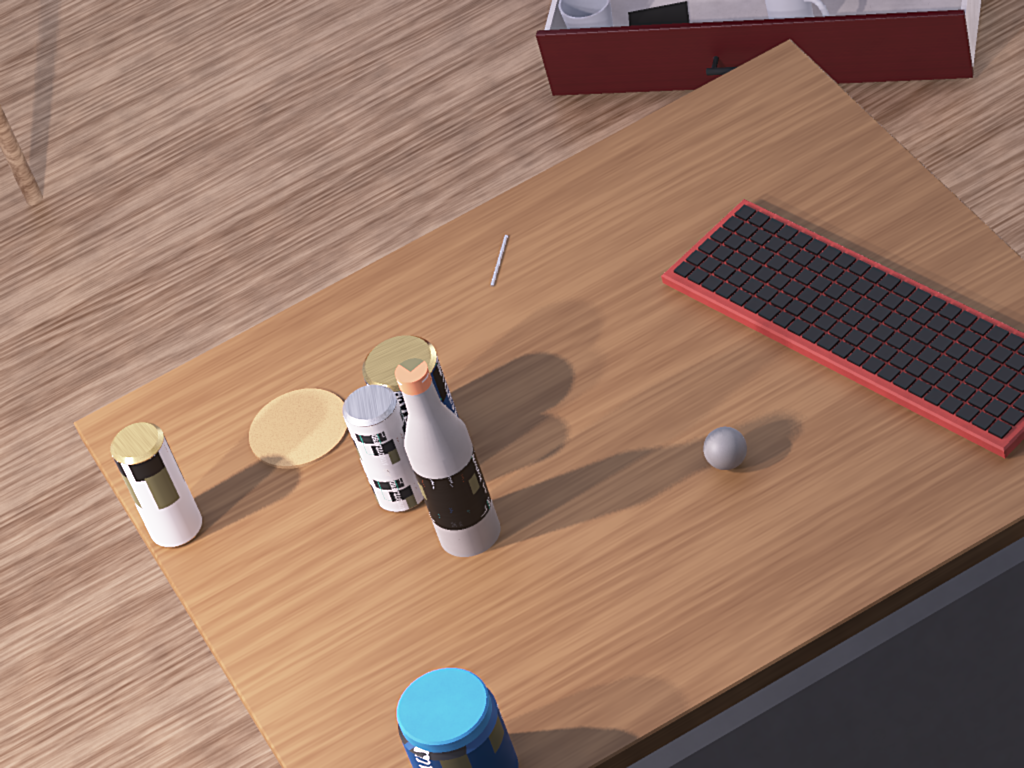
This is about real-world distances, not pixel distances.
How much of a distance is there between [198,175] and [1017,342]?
6.712ft

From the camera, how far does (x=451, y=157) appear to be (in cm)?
447.2

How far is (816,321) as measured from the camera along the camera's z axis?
2.88 m

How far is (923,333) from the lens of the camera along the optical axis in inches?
111.53

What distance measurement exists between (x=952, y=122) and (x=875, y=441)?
159.2cm

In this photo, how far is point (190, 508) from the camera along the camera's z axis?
2865 millimetres

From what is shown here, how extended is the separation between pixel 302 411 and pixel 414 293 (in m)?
0.19

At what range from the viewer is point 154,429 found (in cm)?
281.0

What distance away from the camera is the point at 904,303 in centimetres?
286.5

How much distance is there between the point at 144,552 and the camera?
4.05 meters

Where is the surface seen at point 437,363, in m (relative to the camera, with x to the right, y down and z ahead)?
(-0.072, -0.020, 2.833)

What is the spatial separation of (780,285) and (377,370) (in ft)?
1.36

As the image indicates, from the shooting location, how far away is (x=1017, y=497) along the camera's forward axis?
2692 mm

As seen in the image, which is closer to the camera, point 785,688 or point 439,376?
point 785,688

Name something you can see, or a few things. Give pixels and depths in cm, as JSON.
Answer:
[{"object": "bottle", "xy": [446, 466], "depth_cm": 269.9}, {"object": "coaster", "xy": [298, 428], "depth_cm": 295.2}]

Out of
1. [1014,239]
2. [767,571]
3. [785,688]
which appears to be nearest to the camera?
[785,688]

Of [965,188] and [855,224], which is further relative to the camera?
[965,188]

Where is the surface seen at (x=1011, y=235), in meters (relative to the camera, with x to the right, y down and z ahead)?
(0.698, -0.207, 4.096)
